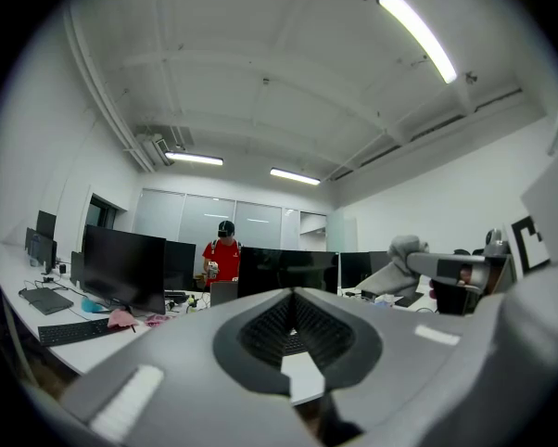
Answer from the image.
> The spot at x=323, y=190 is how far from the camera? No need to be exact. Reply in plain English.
As far as I can tell, the spot at x=323, y=190 is 4.1 meters from the camera.
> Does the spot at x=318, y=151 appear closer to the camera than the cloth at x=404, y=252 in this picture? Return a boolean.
False
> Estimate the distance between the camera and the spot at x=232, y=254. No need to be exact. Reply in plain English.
Looking through the camera, the spot at x=232, y=254 is about 1.6 meters away.
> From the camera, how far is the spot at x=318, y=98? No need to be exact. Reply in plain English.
Measured from the camera, the spot at x=318, y=98 is 1.8 meters away.
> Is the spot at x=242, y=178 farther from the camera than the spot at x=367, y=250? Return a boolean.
True
